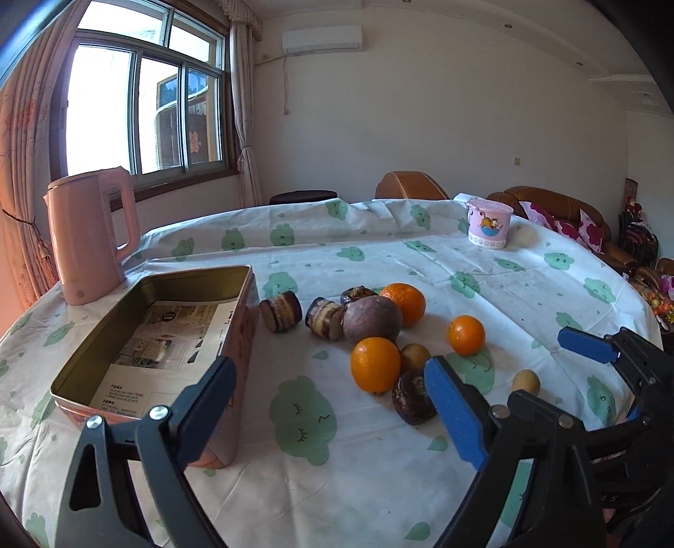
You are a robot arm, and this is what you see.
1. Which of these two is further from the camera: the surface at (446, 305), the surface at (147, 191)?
The surface at (147, 191).
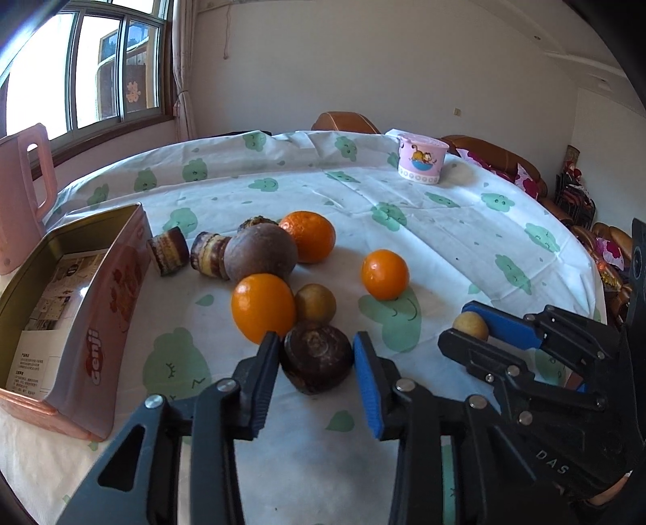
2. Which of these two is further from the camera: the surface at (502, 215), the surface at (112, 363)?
The surface at (502, 215).
